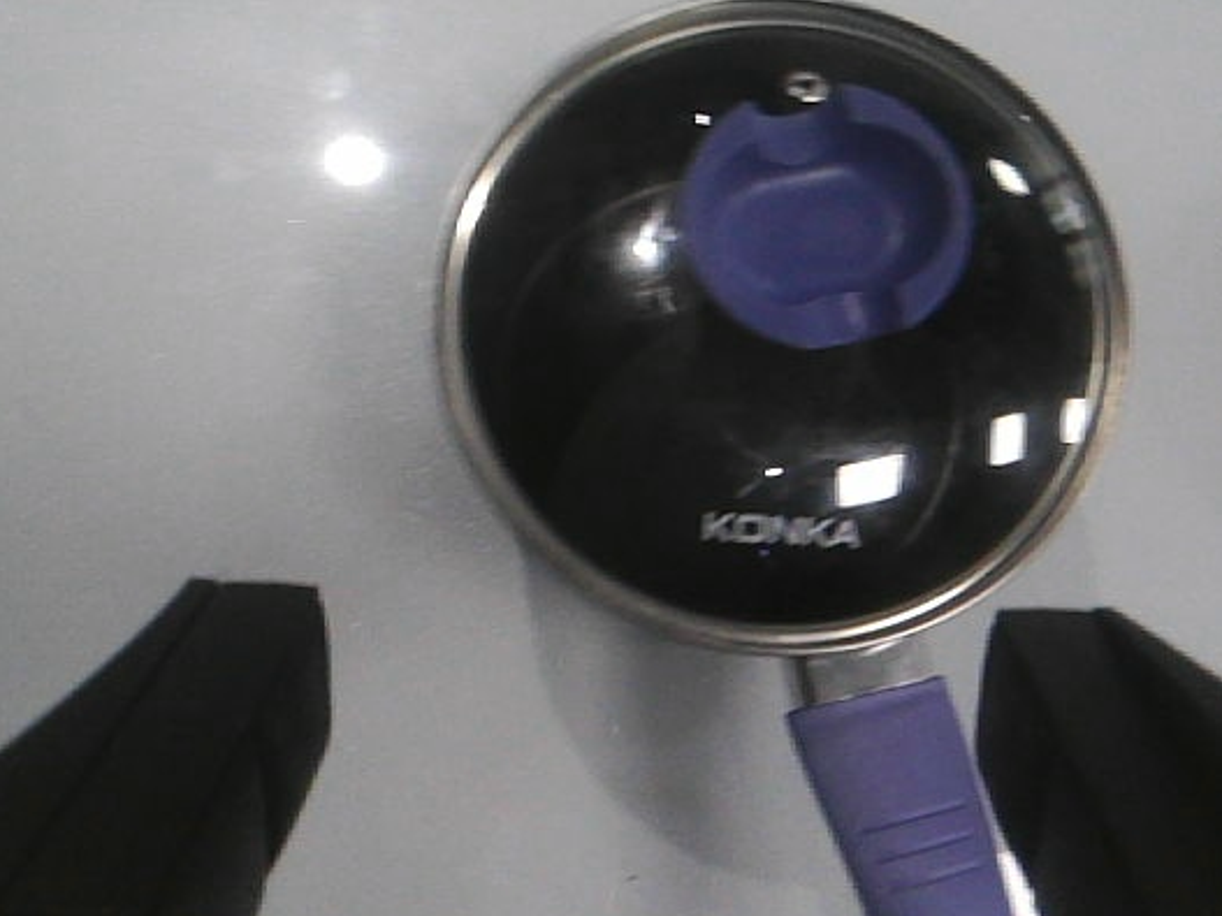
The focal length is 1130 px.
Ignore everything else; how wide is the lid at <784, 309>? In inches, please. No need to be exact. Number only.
7
